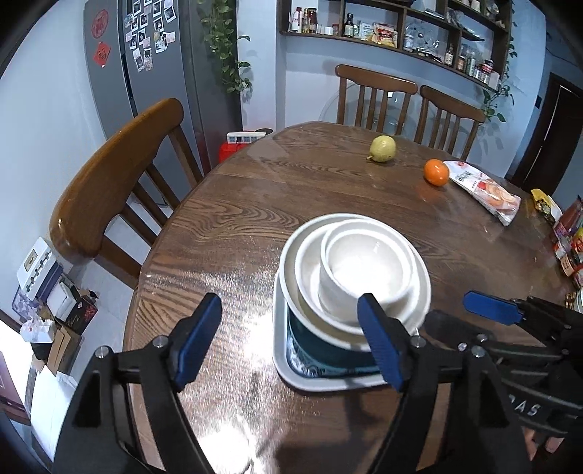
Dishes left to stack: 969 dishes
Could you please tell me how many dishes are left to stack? There are 969 dishes left to stack.
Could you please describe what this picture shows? A robot's black grippers are near a stack of dishes on a dark wooden table, with wooden chairs around it and shelves on the wall behind.
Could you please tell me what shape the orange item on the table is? Round, like a ball
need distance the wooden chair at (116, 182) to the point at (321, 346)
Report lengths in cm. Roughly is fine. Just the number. 37
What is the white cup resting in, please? A stack of bowls
